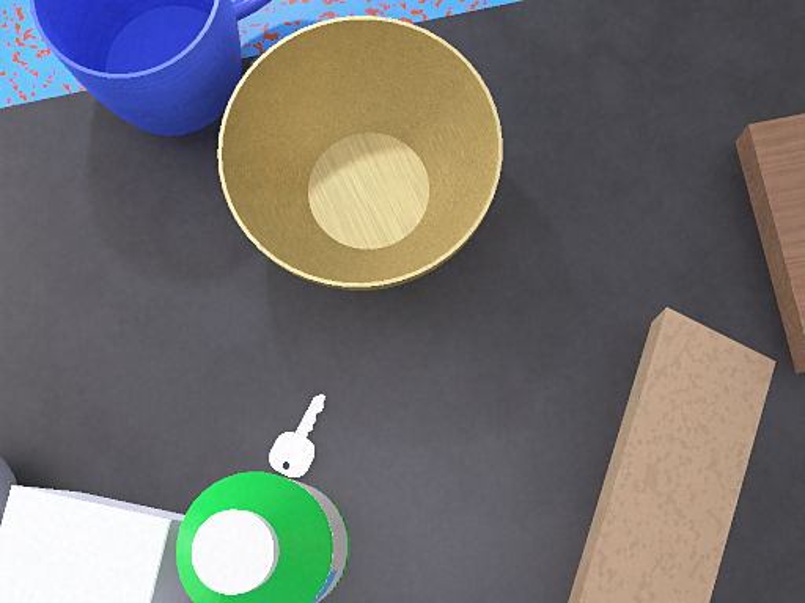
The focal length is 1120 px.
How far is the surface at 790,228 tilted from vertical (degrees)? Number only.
90
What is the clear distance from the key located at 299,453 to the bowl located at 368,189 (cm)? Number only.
6.0
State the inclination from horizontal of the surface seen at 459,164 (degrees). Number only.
54
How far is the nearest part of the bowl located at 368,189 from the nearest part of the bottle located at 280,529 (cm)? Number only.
8.8
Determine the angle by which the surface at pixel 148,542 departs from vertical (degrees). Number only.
90
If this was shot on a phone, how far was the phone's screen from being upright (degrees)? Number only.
78
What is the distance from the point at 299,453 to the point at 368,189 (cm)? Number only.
13.9
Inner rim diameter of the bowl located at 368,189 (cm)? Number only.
12.7
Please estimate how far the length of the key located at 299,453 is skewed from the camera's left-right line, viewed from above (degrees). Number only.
63
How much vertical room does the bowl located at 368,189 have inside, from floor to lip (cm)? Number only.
6.5
